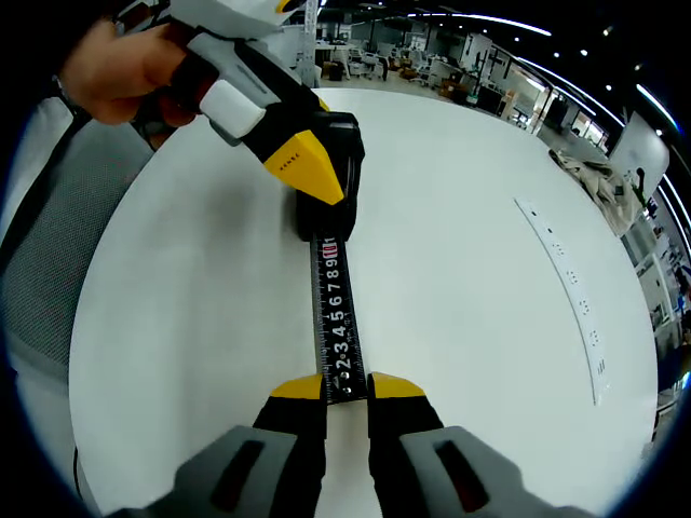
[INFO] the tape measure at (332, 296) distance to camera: 13.8 cm
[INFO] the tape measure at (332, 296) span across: 2.4 cm
